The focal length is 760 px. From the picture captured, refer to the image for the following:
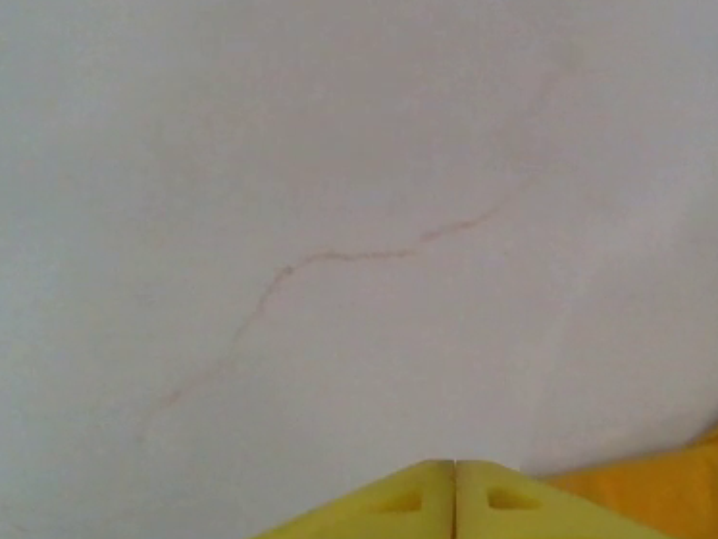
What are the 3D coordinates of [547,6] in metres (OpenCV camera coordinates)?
(0.068, -0.095, 0.262)

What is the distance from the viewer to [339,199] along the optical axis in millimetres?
239

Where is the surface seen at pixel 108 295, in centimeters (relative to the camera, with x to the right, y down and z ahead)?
(-7.0, 0.7, 22.4)

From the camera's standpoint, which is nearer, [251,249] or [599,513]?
[599,513]

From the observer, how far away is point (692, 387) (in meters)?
0.247

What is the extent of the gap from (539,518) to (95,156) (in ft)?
0.625

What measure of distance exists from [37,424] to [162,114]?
0.094 meters

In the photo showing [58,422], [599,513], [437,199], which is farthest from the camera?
[437,199]

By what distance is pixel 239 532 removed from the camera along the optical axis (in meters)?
0.220

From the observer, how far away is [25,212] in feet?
0.736

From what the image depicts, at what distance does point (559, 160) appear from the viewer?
0.253 meters

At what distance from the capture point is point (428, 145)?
24.7cm

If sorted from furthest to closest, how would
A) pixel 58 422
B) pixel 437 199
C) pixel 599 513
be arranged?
pixel 437 199, pixel 58 422, pixel 599 513

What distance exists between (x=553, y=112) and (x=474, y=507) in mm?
202

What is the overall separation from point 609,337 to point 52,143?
0.599 ft

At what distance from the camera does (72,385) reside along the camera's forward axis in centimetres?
21.9

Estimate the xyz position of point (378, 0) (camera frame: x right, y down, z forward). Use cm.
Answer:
(0.7, -9.1, 25.2)

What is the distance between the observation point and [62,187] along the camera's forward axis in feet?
0.745

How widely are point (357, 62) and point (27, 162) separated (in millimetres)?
103

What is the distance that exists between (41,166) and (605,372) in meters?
0.184

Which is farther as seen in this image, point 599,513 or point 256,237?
point 256,237

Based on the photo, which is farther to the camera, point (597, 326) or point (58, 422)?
point (597, 326)

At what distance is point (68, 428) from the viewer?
217 mm
